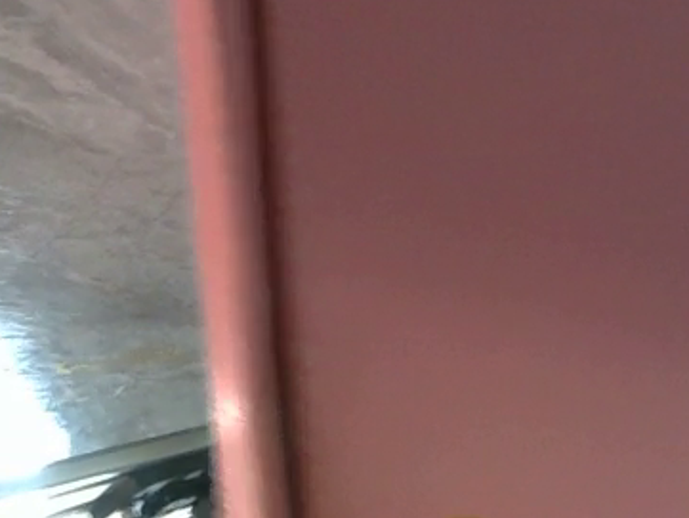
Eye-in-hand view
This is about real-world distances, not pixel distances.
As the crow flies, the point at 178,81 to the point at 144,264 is 72 millimetres.
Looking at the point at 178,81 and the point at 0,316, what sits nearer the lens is the point at 178,81.
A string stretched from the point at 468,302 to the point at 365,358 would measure 20 millimetres.
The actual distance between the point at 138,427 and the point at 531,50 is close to 272 millimetres.
